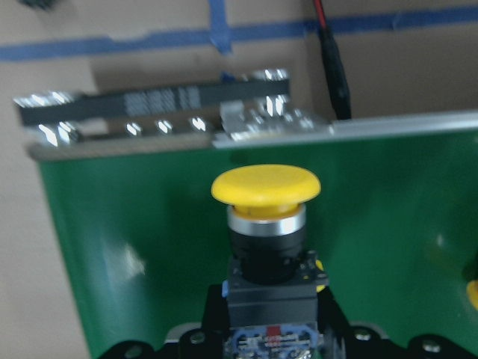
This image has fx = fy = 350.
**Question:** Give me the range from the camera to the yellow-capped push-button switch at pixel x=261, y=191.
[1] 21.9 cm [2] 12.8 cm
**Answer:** 2

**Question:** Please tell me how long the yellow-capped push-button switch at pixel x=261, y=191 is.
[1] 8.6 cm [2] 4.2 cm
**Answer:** 2

